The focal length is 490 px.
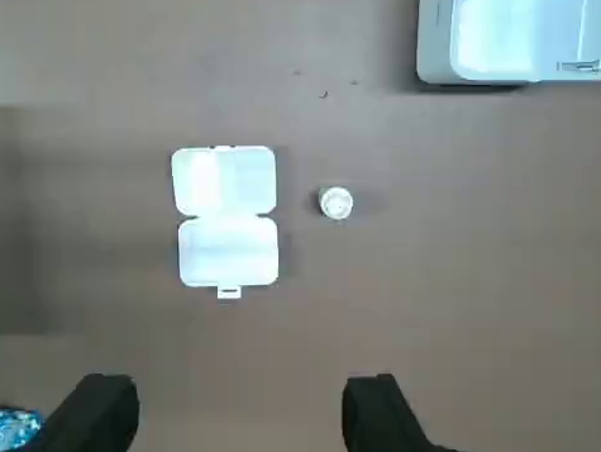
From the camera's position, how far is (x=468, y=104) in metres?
0.54

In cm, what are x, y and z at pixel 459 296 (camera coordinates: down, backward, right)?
(8.5, -59.2, 18.9)

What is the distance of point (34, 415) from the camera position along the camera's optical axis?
0.58 meters

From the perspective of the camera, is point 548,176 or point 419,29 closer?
point 419,29

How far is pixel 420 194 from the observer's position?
0.56 meters

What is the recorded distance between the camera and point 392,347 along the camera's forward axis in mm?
601

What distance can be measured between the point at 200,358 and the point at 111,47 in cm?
36.8

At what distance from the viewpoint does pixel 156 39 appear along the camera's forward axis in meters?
0.50

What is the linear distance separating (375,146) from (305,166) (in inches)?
3.13

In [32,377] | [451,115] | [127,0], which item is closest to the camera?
[127,0]

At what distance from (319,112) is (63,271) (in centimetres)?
34.4

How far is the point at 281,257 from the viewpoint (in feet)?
1.86

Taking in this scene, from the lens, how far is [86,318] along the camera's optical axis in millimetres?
567

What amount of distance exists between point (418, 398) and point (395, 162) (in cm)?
29.7

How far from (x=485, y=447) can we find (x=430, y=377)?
0.424 feet

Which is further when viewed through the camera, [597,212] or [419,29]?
[597,212]

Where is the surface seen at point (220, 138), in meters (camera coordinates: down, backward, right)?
(-0.095, -0.531, -0.088)

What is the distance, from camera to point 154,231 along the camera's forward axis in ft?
1.80

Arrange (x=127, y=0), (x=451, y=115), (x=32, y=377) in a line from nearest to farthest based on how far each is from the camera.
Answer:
1. (x=127, y=0)
2. (x=451, y=115)
3. (x=32, y=377)

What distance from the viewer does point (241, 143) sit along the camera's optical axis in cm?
53.5

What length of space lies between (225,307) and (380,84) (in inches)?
12.04

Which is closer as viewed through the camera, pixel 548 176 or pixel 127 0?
pixel 127 0

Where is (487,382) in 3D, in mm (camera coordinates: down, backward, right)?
(196, -621, 233)
